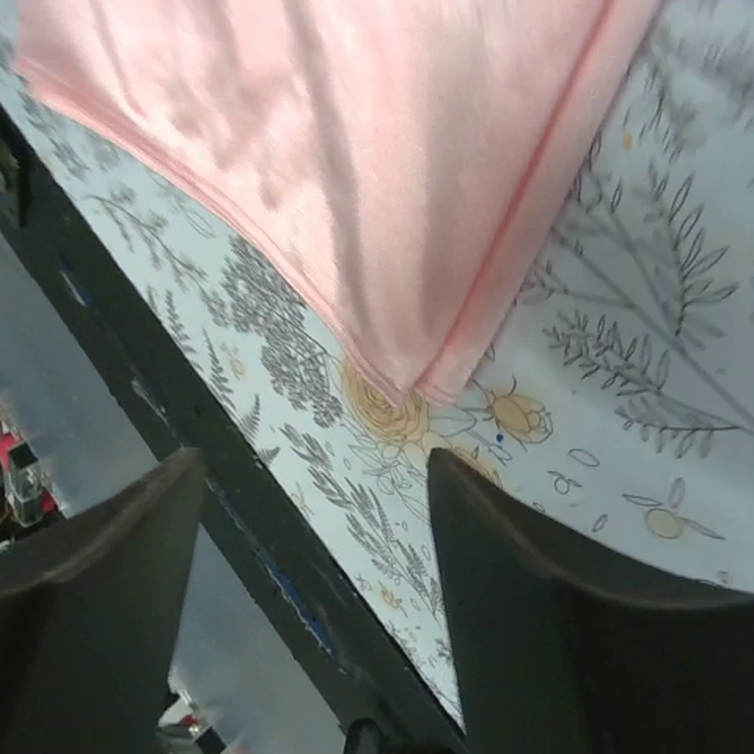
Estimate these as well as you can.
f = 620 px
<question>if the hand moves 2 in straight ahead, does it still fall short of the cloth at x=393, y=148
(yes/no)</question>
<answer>Yes</answer>
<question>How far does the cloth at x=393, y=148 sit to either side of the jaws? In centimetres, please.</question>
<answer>2.1 cm to the right</answer>
